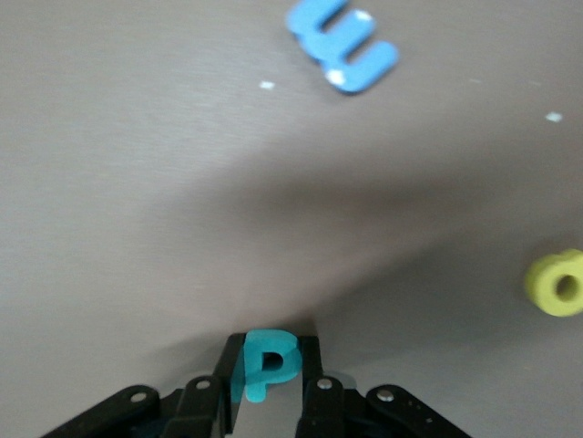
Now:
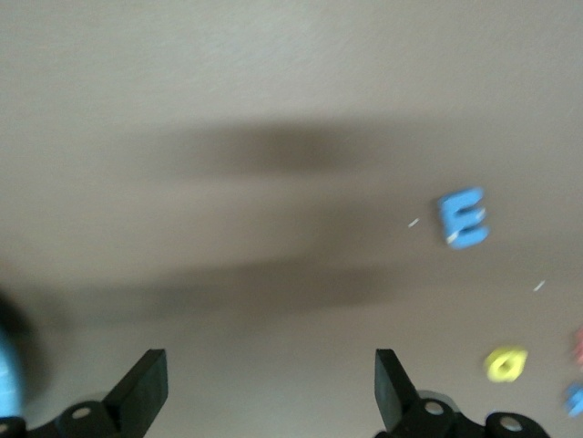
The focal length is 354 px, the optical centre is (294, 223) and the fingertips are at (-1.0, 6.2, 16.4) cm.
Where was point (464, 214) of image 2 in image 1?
[337, 23]
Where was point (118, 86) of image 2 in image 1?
out of view
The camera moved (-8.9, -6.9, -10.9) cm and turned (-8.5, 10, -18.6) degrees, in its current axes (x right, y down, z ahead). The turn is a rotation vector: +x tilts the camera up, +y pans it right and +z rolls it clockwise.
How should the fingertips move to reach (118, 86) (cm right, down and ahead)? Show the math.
Match in image 1: out of view, so can't triangulate
Estimated depth ≈ 19.6 cm
Right of the camera = (x − centre x) × depth ÷ focal length = (118 − 294) × 19.6 ÷ 354 = -9.7 cm
Down from the camera = (y − centre y) × depth ÷ focal length = (86 − 223) × 19.6 ÷ 354 = -7.6 cm
From the fingertips = (right, down, depth) − fingertips = (-9.7, -7.6, 19.6) − (-1.0, 6.2, 16.4) = (-8.7, -13.8, 3.2) cm
Between the fingers? no
